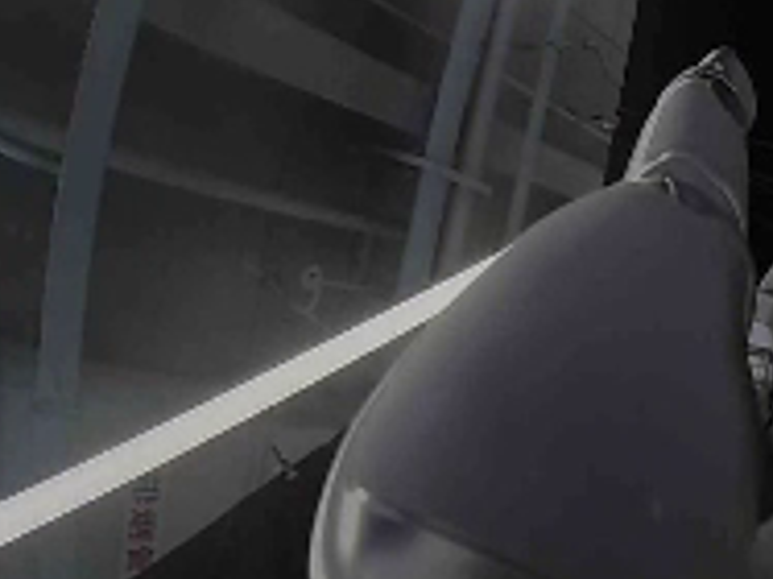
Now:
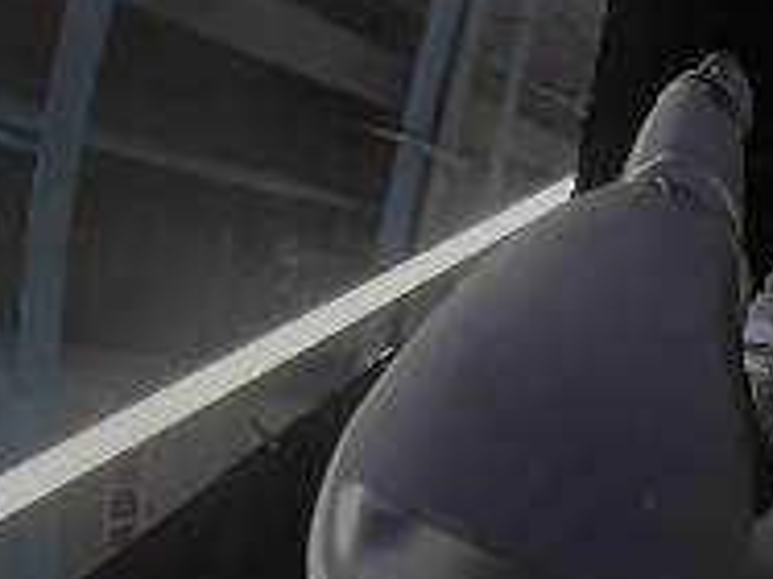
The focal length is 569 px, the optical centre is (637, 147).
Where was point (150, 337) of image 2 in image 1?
[172, 359]
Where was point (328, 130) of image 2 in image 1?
[352, 155]
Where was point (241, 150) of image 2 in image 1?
[265, 175]
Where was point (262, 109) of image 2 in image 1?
[285, 134]
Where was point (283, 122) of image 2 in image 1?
[306, 147]
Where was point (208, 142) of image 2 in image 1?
[231, 166]
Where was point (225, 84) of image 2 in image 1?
[248, 109]
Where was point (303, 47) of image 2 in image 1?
[327, 72]
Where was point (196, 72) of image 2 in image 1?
[219, 96]
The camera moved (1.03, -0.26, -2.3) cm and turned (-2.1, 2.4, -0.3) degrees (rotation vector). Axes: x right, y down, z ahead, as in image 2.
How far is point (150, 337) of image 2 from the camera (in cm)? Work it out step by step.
Same point in image 1: (172, 359)
Lens distortion: too large to triangulate
Depth by eye ≈ 159.4 cm
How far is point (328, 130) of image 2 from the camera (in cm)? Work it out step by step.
Same point in image 1: (352, 155)
Lens distortion: too large to triangulate
Depth by eye ≈ 212.3 cm
